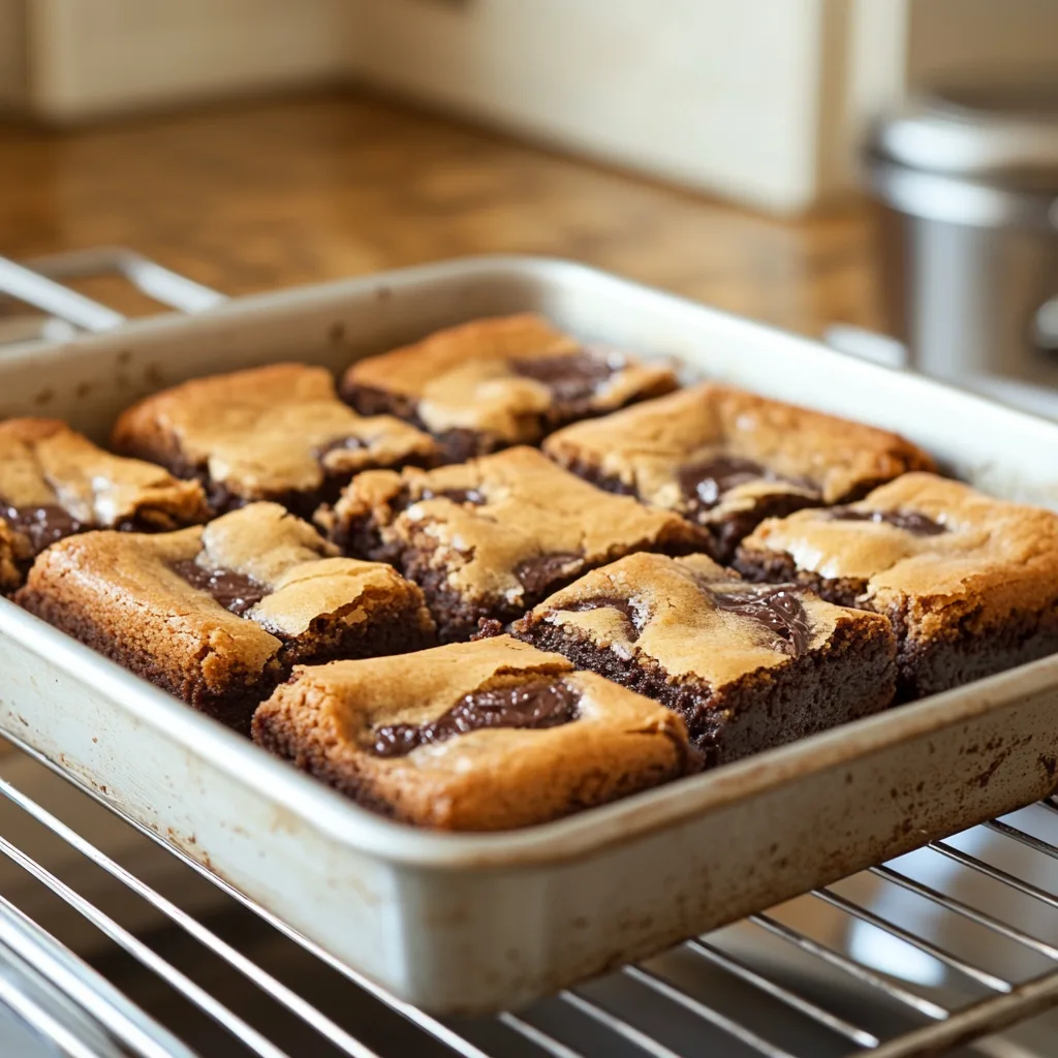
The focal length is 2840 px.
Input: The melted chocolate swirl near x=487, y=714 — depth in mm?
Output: 492
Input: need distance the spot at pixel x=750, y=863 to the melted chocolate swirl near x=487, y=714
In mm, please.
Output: 56
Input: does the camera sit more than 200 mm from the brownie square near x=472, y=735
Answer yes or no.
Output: yes
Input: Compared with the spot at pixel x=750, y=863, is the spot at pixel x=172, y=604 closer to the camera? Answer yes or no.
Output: no
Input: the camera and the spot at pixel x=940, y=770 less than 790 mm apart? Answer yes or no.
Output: yes
